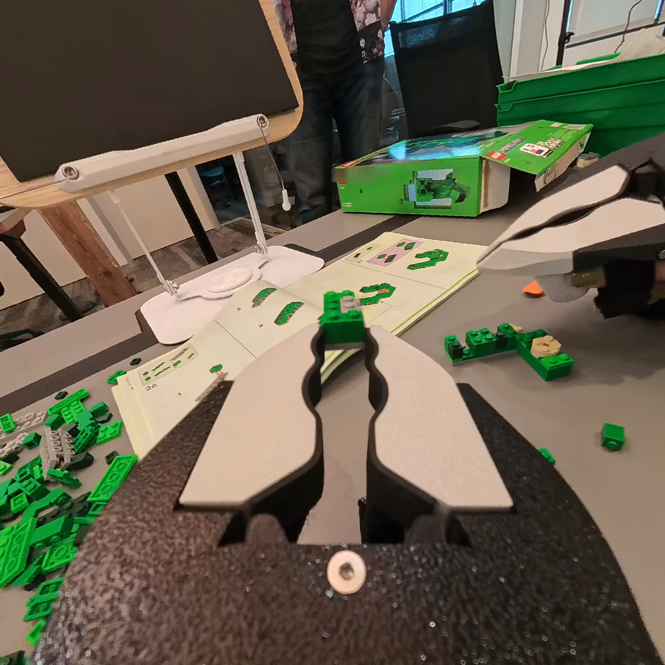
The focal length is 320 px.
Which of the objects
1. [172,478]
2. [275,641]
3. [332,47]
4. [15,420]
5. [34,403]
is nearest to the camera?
[275,641]

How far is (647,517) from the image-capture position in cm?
13.0

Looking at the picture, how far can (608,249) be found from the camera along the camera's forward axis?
0.537ft

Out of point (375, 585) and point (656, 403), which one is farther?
point (656, 403)

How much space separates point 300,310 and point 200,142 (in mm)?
203

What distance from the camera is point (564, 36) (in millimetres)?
1388

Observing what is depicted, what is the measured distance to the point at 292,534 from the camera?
0.16 m

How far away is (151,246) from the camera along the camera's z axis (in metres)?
3.44

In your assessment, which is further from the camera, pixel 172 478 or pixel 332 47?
pixel 332 47

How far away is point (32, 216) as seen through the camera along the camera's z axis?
282.5cm

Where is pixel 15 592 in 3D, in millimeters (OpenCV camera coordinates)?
(-170, 141, 169)

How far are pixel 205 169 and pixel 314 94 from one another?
9.225 ft

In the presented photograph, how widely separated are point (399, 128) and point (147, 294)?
3.71 metres

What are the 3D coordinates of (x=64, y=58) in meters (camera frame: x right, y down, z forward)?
(-0.228, -0.231, 0.295)

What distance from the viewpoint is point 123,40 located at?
0.31 meters

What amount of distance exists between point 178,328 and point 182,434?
1.079 feet

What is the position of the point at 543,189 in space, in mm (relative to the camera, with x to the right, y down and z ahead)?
(317, -211, 480)

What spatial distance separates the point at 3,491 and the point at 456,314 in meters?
0.36

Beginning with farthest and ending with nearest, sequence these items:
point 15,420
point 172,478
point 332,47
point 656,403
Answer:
point 332,47, point 15,420, point 656,403, point 172,478

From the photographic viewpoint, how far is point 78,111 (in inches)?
11.88

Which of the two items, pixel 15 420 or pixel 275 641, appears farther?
pixel 15 420

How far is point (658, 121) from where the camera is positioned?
431 mm

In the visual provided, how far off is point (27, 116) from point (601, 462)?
481 mm
